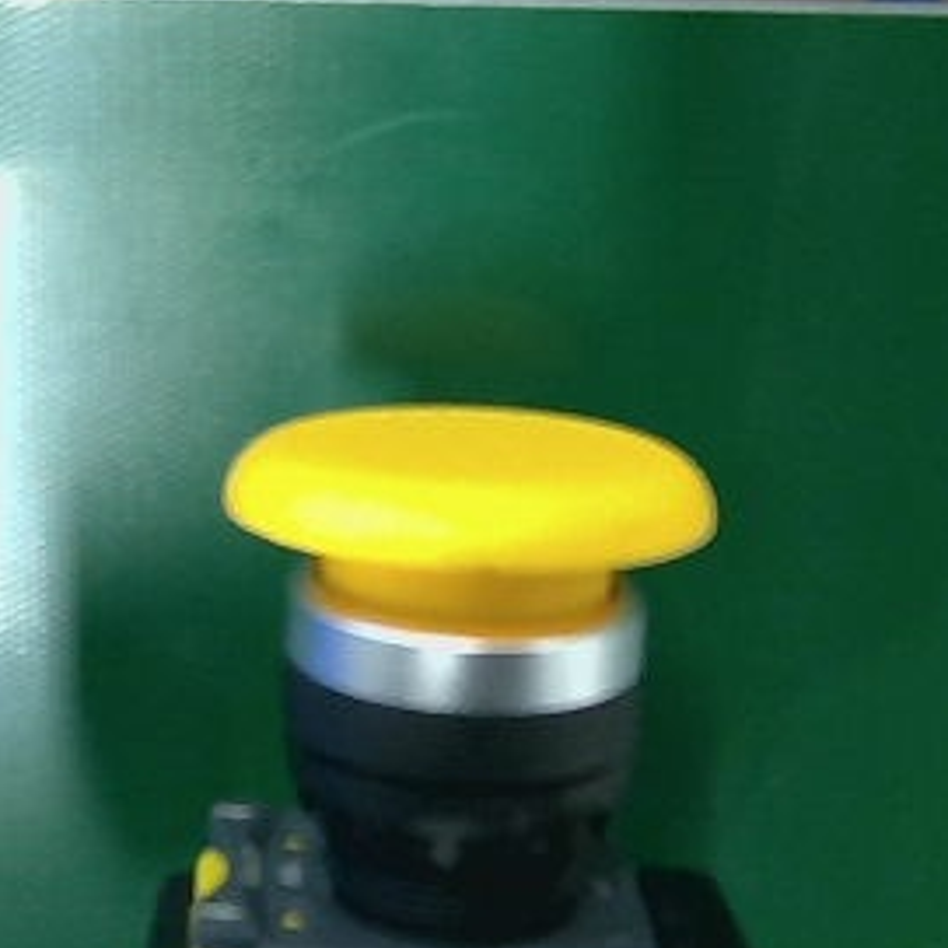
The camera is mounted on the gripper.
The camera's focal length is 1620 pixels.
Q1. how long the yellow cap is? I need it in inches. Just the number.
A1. 1.7

